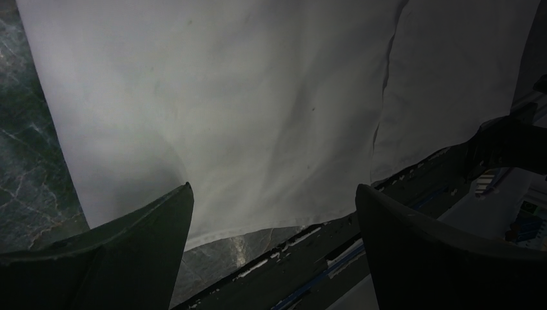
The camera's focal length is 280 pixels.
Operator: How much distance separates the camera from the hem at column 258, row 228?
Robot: about 19.3 cm
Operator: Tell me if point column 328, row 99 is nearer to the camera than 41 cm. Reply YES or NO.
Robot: YES
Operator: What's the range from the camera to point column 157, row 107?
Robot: about 13.0 cm
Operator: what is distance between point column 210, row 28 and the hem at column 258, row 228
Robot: about 12.8 cm
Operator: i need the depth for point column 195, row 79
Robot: about 13.6 cm
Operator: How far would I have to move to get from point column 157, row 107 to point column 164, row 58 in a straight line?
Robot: about 2.2 cm
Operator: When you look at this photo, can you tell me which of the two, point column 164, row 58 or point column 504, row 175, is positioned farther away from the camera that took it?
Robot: point column 504, row 175
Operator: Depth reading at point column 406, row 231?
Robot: about 9.0 cm
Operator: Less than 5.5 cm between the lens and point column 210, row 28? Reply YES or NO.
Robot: NO
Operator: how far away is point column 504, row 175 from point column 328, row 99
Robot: about 49.2 cm
